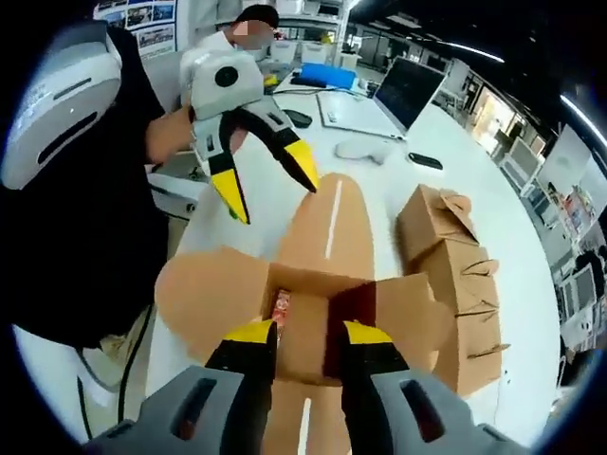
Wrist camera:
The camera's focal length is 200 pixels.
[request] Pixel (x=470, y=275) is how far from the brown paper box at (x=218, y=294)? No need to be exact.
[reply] about 0.27 meters
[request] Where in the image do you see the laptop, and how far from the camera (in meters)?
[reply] (x=402, y=90), 0.49 meters
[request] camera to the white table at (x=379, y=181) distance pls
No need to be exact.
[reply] about 0.38 meters
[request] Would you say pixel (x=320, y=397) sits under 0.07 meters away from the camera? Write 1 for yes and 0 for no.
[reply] 0
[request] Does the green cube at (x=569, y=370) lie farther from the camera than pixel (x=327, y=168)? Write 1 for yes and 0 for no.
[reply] This image doesn't seem to have a green cube in it.
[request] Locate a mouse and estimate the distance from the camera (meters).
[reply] (x=356, y=150), 0.40 meters
